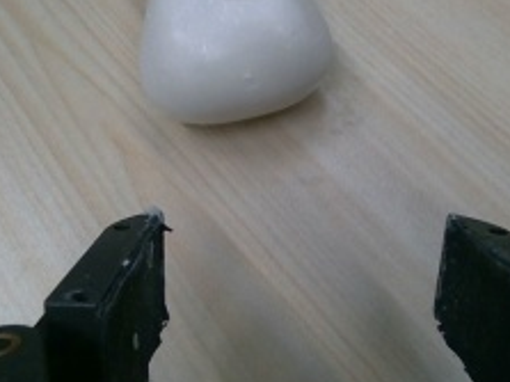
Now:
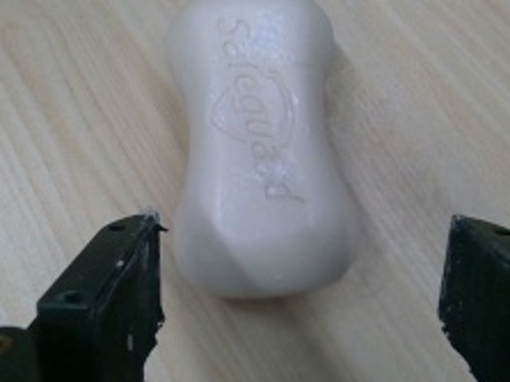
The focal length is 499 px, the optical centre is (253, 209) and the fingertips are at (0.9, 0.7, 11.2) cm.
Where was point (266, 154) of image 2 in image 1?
out of view
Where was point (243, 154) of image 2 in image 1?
out of view
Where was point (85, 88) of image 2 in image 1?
out of view
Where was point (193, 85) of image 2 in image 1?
out of view
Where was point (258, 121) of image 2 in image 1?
out of view
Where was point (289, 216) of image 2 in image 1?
[249, 9]
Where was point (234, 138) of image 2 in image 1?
out of view
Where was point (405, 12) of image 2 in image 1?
out of view
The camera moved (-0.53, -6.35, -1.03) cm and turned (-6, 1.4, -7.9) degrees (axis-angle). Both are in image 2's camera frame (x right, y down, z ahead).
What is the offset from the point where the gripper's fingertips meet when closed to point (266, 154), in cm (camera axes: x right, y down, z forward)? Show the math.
In image 1: out of view, so can't triangulate
Estimated depth: about 13.1 cm
Right of the camera = (x - centre x) * depth / focal length = (266 - 253) * 13.1 / 499 = 0.3 cm
Down from the camera = (y - centre y) * depth / focal length = (154 - 209) * 13.1 / 499 = -1.4 cm
From the fingertips = (right, down, depth) - fingertips = (0.3, -1.4, 13.1) - (0.9, 0.7, 11.2) = (-0.6, -2.1, 1.9) cm
Would closing now pinch that exact spot? no
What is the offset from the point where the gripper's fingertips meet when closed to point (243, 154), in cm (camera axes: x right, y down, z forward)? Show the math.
In image 1: out of view, so can't triangulate
Estimated depth: about 13.1 cm
Right of the camera = (x - centre x) * depth / focal length = (243 - 253) * 13.1 / 499 = -0.3 cm
Down from the camera = (y - centre y) * depth / focal length = (154 - 209) * 13.1 / 499 = -1.4 cm
From the fingertips = (right, down, depth) - fingertips = (-0.3, -1.4, 13.1) - (0.9, 0.7, 11.2) = (-1.2, -2.1, 1.9) cm
Would closing now pinch that exact spot? no
